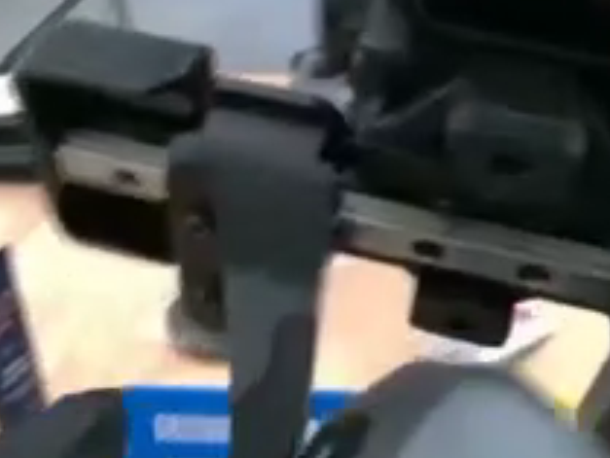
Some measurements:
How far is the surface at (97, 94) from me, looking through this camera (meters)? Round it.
0.16 m

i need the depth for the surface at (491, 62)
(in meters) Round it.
0.17 m

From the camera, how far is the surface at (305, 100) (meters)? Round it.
0.17 m

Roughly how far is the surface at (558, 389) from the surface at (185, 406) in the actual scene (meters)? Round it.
0.19 m

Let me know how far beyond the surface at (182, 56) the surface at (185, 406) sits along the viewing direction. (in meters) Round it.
0.24 m

